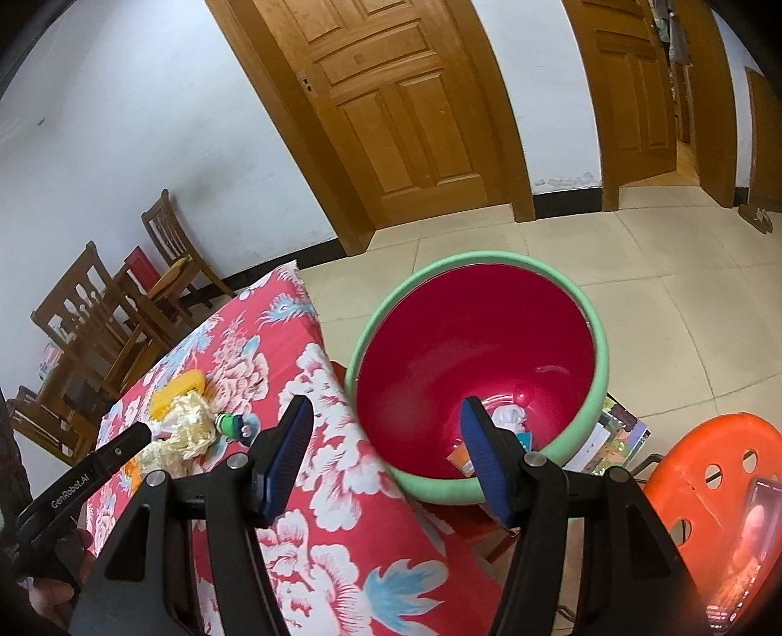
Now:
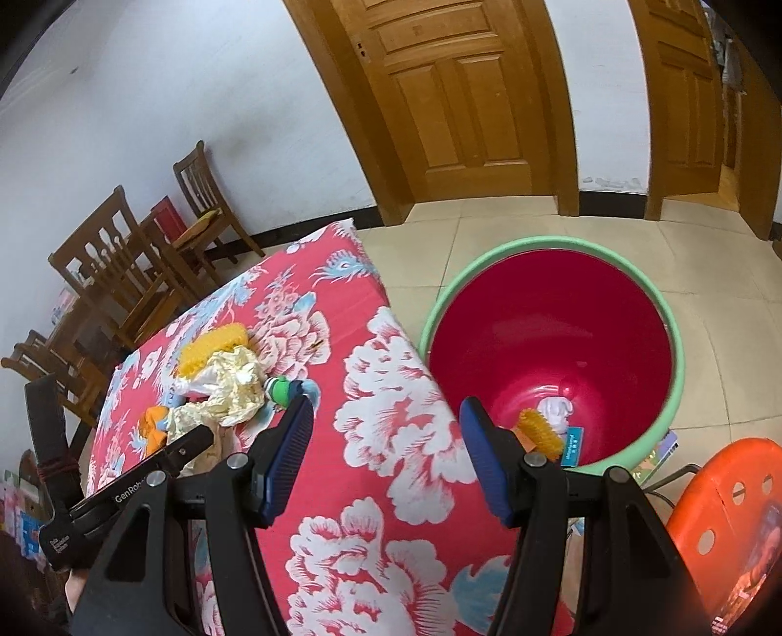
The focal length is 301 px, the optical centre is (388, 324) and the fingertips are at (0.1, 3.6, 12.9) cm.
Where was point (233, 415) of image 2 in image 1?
[189, 449]
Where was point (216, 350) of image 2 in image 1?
[176, 395]
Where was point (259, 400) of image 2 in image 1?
[211, 436]
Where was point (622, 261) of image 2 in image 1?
[540, 266]
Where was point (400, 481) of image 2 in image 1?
[319, 494]
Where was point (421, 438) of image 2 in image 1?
[335, 456]
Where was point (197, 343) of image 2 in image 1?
[164, 390]
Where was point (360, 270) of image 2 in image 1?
[295, 311]
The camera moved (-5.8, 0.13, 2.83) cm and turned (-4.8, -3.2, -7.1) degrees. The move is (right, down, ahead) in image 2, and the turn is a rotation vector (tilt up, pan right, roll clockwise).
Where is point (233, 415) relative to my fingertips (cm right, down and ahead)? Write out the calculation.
Same point in image 1: (189, 449)
Lens distortion: too large to triangulate
Depth ≈ 21.8 cm
Right of the camera ≈ -12.9 cm
Down from the camera ≈ 7.5 cm
Offset = (right, down, depth) - fingertips = (-12.9, 7.5, 21.8) - (0.1, 3.6, 12.9) = (-13.0, 3.9, 8.9) cm
Between the fingers? no
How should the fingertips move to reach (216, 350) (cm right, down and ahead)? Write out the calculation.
Same point in image 1: (176, 395)
Lens distortion: too large to triangulate
Depth ≈ 25.9 cm
Right of the camera ≈ -16.8 cm
Down from the camera ≈ 2.6 cm
Offset = (right, down, depth) - fingertips = (-16.8, 2.6, 25.9) - (0.1, 3.6, 12.9) = (-16.9, -1.0, 13.0) cm
Between the fingers? no
